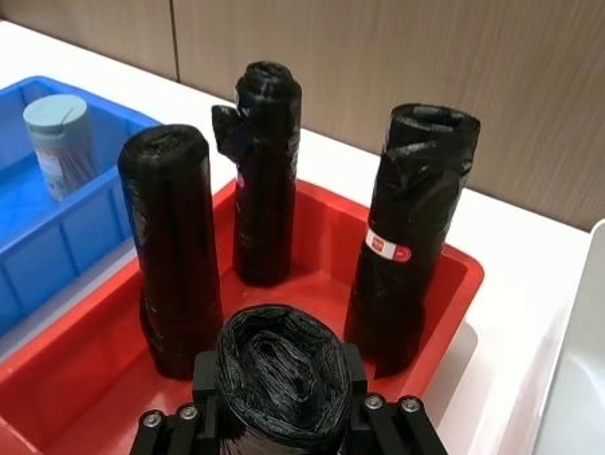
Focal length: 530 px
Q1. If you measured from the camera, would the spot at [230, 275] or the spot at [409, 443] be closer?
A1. The spot at [409, 443]

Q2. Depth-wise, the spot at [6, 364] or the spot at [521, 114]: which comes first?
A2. The spot at [6, 364]

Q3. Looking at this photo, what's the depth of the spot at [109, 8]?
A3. Approx. 23.8 inches

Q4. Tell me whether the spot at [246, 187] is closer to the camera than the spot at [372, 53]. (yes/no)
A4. Yes

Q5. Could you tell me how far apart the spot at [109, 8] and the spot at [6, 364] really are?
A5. Approx. 19.3 inches

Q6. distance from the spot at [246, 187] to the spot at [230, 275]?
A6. Approx. 3.5 inches

